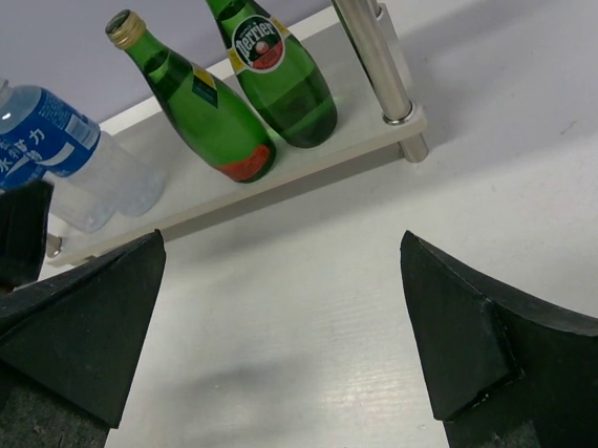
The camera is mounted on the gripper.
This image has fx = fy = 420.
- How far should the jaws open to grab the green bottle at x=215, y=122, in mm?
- Approximately 52 mm
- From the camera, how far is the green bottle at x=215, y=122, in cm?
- Approximately 35.5 cm
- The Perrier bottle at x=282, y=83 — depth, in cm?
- Approximately 33.7 cm
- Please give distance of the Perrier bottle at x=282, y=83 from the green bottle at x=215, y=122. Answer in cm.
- Approximately 6.7 cm
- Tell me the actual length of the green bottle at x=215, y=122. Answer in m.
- Approximately 0.183 m
